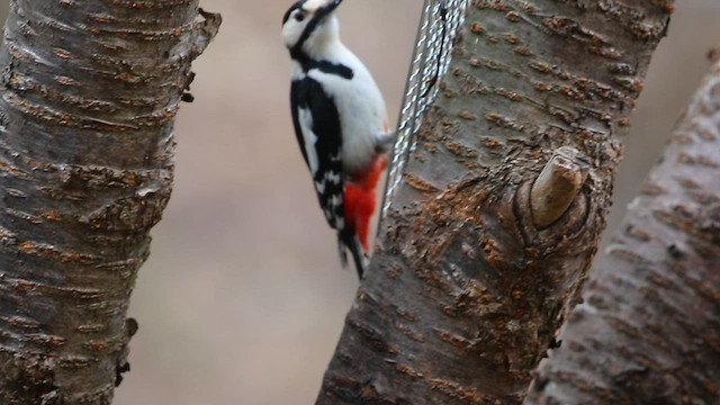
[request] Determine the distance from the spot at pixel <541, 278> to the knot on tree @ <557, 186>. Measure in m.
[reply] That's roughly 0.087 m.
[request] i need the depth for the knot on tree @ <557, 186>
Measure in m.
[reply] Looks like 1.168 m.
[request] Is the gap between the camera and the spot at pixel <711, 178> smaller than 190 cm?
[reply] yes
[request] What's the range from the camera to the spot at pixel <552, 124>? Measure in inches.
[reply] The spot at pixel <552, 124> sits about 48.8 in away.
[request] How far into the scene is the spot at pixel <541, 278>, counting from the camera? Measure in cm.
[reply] I'd estimate 122.0 cm.
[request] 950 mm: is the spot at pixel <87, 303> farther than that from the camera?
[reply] yes
